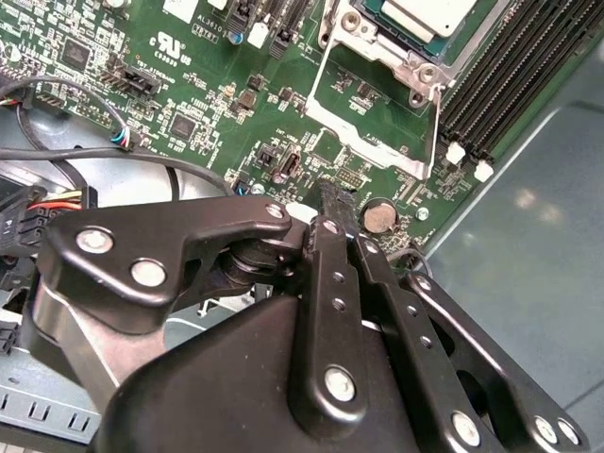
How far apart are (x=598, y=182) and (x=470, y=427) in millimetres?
143

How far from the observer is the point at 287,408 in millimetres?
62

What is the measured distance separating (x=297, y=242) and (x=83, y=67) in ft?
0.487

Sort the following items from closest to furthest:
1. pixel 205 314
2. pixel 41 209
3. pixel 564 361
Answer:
pixel 41 209, pixel 205 314, pixel 564 361

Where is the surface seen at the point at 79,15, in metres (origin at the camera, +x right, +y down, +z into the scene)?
(-0.103, -0.097, 0.171)

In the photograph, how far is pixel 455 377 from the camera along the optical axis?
0.078 metres

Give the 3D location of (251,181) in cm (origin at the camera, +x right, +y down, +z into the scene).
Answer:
(-2.8, -2.5, 21.5)

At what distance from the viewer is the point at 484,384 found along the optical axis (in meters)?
0.097

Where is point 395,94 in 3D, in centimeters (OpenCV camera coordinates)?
(5.0, -6.8, 19.5)

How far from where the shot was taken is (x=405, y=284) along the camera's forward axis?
121mm

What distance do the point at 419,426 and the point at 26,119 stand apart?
0.738ft

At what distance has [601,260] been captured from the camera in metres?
0.184

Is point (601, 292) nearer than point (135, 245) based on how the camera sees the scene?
No

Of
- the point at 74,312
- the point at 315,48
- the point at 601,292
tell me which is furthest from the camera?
the point at 601,292

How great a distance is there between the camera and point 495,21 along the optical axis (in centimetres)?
17.9

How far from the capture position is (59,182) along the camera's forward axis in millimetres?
225

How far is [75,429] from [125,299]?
0.574ft

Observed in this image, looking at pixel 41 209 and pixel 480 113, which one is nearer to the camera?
pixel 41 209

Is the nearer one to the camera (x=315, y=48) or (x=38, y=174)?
(x=315, y=48)

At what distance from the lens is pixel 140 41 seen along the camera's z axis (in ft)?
0.582

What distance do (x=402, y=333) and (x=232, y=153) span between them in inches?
5.91

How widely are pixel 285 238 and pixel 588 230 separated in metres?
0.146

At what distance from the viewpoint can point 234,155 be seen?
0.679ft
